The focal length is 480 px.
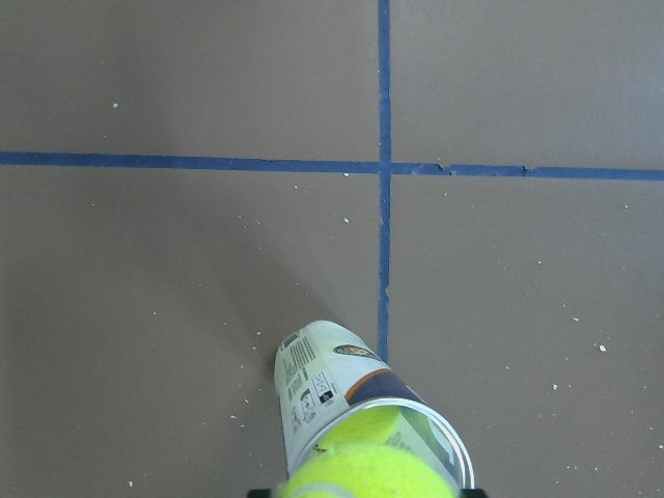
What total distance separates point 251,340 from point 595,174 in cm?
33.5

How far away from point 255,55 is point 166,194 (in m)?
0.130

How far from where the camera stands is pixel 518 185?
42.0cm

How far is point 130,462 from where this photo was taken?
1.247 ft

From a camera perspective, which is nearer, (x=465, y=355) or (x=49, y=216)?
(x=49, y=216)

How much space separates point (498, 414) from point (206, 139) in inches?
13.48

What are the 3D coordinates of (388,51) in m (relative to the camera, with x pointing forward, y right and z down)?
(0.396, 0.047, -0.165)

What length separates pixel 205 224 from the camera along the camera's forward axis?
382 mm

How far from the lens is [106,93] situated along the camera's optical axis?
0.367m

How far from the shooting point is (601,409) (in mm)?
443

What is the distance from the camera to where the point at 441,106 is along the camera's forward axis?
1.331ft

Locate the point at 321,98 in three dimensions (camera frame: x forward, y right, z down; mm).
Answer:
(390, -9, -124)

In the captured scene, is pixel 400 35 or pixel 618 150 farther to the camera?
pixel 618 150

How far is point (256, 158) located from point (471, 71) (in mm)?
196

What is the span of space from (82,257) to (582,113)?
0.436 metres

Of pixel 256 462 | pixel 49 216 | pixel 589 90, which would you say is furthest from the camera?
pixel 589 90

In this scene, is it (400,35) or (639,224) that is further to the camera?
(639,224)

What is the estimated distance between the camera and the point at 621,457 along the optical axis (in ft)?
1.473

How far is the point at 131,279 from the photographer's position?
1.231ft

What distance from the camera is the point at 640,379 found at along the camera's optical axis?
44.8 centimetres

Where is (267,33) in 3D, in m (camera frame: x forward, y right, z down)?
(0.381, -0.051, -0.172)

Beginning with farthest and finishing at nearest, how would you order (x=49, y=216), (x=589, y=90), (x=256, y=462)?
(x=589, y=90)
(x=256, y=462)
(x=49, y=216)

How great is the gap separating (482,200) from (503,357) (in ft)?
0.458
